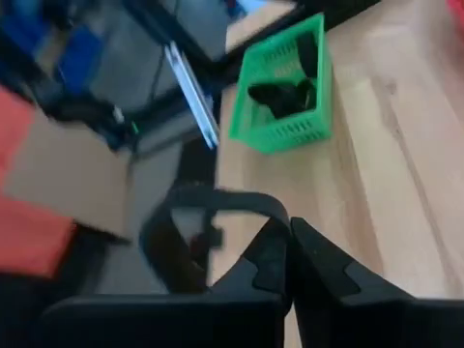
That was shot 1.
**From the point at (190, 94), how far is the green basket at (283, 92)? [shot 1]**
16.7cm

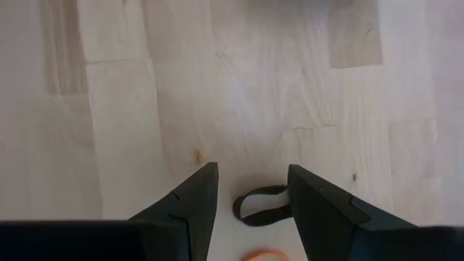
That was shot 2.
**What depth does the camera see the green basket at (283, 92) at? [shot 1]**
35.9cm

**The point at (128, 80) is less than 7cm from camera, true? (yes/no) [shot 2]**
no

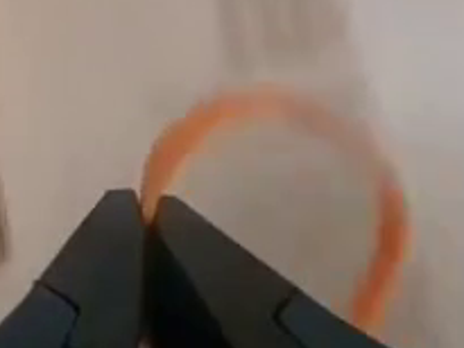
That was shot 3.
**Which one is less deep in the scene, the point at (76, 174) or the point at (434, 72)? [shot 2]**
the point at (76, 174)

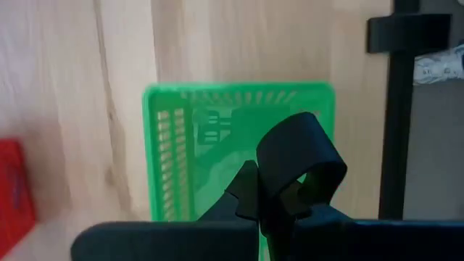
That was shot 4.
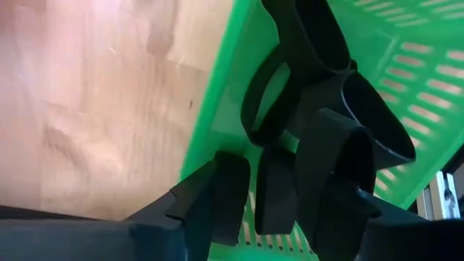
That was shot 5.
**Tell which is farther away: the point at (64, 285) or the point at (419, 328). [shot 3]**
the point at (419, 328)

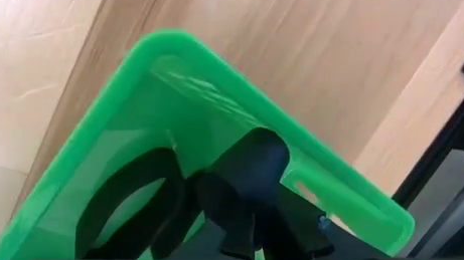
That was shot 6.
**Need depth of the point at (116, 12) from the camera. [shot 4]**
18.9cm

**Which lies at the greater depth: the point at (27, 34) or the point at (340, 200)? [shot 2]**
the point at (27, 34)

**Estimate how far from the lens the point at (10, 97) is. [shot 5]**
12.4cm

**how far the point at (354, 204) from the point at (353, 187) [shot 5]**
1.3cm

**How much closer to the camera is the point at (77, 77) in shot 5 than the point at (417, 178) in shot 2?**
8.1cm

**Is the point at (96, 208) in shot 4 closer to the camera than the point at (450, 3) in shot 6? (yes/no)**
no

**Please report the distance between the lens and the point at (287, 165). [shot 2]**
19.0cm

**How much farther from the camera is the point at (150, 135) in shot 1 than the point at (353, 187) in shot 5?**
56.5cm

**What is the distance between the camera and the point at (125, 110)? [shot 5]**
13.6cm

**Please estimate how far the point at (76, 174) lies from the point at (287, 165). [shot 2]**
15.9cm

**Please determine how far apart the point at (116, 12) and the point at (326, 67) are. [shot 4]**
17.5cm

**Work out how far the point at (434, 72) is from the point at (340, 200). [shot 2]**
21.2cm

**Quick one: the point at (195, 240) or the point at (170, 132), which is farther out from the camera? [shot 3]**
the point at (170, 132)

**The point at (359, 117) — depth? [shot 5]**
10.7cm

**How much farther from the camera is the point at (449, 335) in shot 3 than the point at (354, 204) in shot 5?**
9.6cm

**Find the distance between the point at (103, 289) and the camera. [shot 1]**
197.8cm

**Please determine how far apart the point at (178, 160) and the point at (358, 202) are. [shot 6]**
7.4cm

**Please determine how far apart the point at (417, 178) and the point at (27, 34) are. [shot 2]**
32.8cm

